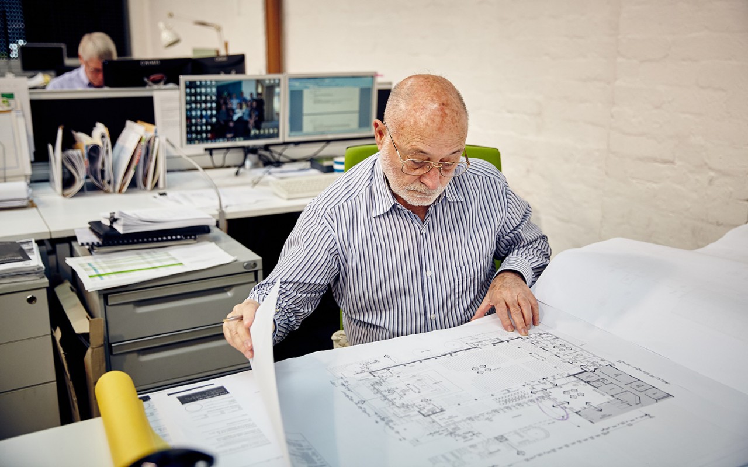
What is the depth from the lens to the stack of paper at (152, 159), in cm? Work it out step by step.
Edges: (150, 124), (150, 190)
Real size across the view ≈ 27.4 cm
Size in the image = 190 - 124 = 66 px
Focal length ≈ 640 px
Depth = focal length · real size / size in the image = 640 · 27.4 / 66 = 265.7 cm
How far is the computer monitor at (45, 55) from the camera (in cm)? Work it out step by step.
Edges: (19, 56), (66, 56)
Real size across the view ≈ 39.3 cm
Size in the image = 66 - 19 = 47 px
Depth = focal length · real size / size in the image = 640 · 39.3 / 47 = 535.1 cm
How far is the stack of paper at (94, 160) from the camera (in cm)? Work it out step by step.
Edges: (97, 122), (112, 192)
Real size across the view ≈ 28.8 cm
Size in the image = √((112 - 97)² + (192 - 122)²) = 72 px
Depth = focal length · real size / size in the image = 640 · 28.8 / 72 = 256.0 cm
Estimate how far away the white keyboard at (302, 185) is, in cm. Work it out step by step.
Edges: (269, 182), (343, 173)
Real size across the view ≈ 30.0 cm
Size in the image = √((343 - 269)² + (182 - 173)²) = 75 px
Depth = focal length · real size / size in the image = 640 · 30.0 / 75 = 256.0 cm
